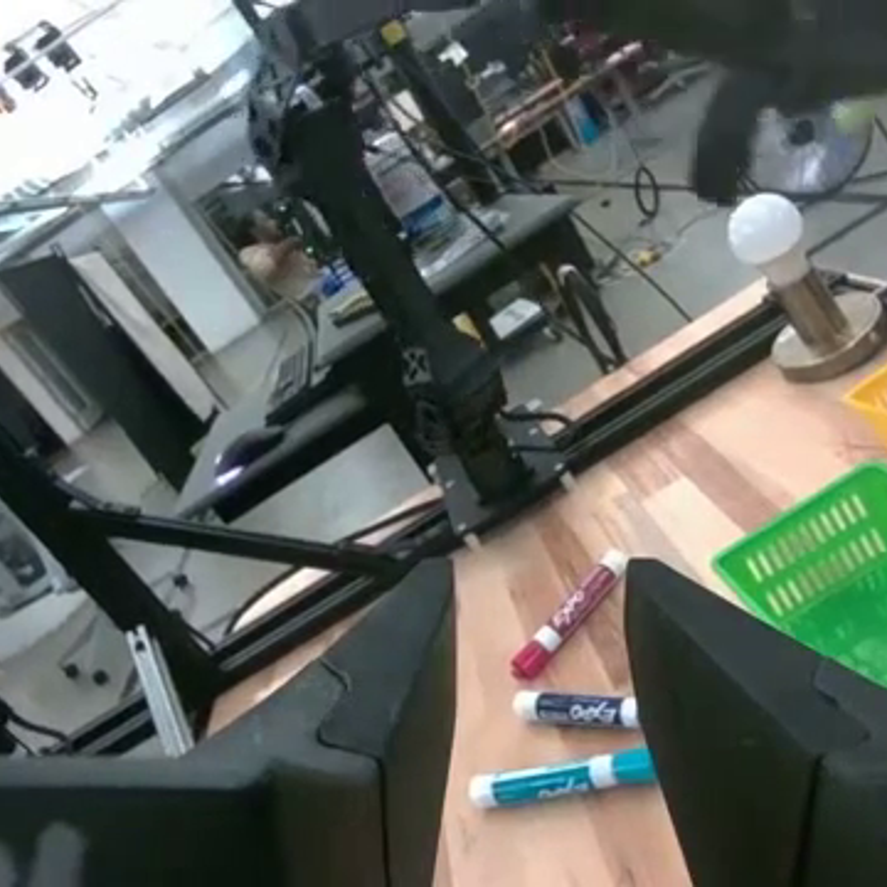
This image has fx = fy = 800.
the blue marker seen at <523, 787> forward offset from the gripper tips along the tool axis ... 266 millimetres
